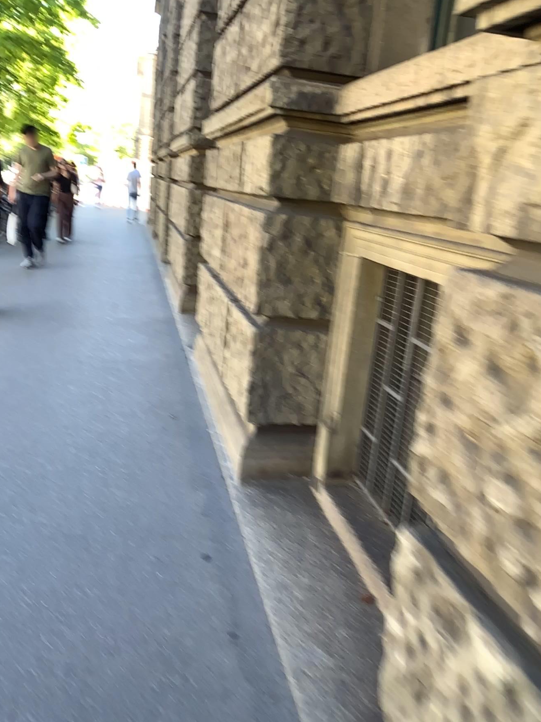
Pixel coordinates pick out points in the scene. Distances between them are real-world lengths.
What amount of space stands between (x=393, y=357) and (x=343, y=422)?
0.50 meters

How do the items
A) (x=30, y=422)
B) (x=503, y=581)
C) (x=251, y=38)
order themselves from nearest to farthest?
(x=503, y=581) < (x=251, y=38) < (x=30, y=422)

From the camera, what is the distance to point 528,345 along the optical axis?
2.95 feet

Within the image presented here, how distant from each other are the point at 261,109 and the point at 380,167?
3.39ft

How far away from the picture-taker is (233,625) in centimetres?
212

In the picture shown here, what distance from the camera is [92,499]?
2.84 m

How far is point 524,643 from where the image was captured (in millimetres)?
931

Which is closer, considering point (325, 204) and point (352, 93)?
point (352, 93)

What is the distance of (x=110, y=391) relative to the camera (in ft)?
13.8

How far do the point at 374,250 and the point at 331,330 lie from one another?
20.3 inches

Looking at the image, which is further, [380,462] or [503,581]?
[380,462]

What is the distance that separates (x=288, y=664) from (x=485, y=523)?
1178 mm

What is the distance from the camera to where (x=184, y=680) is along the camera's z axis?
1.86 m

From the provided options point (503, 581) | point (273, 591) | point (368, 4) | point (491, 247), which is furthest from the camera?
point (368, 4)

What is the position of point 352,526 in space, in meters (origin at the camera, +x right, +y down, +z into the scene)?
(0.33, 0.66, 2.61)

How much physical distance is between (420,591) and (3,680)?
4.14 ft

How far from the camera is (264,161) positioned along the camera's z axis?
9.88ft

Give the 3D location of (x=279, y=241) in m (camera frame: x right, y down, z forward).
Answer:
(0.04, -0.51, 2.80)

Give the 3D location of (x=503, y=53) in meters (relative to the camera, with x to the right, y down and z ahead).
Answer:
(0.52, -0.68, 1.44)

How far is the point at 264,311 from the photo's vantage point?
292cm

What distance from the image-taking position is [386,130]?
7.48ft

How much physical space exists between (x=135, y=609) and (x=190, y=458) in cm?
122

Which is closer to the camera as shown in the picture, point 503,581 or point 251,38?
point 503,581
